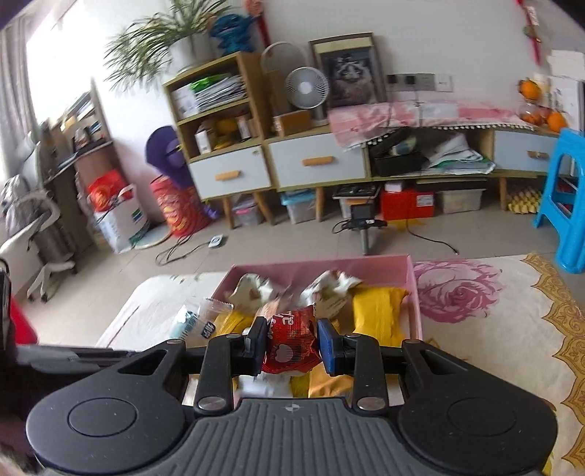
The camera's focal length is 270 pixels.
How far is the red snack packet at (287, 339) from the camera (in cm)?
13.3
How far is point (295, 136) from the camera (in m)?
0.977
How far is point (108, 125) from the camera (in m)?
1.368
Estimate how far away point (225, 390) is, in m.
0.062
